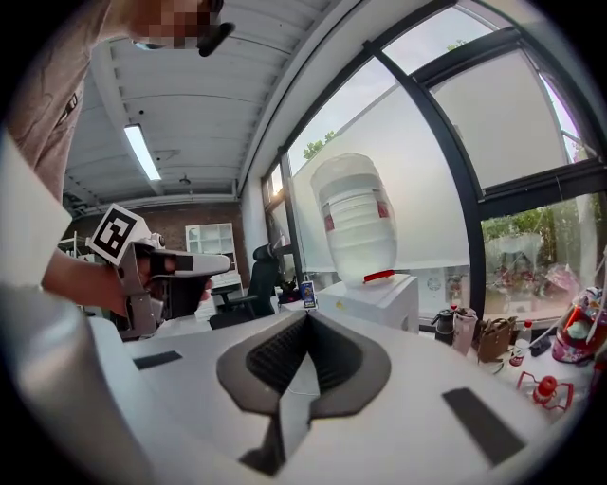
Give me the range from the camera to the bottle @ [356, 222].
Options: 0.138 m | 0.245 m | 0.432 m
0.432 m
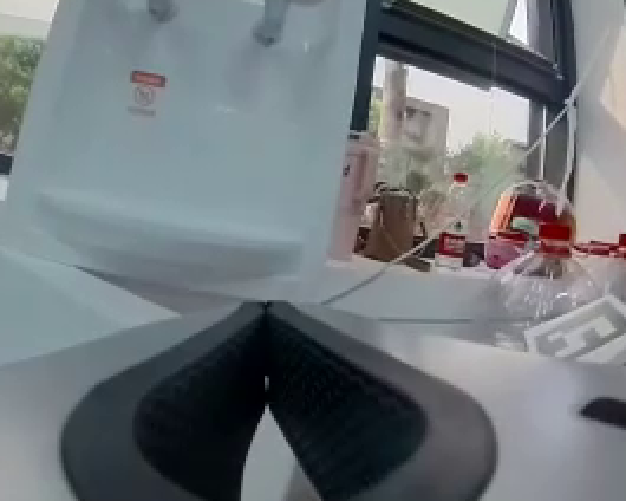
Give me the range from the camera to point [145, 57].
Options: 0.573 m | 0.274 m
0.274 m
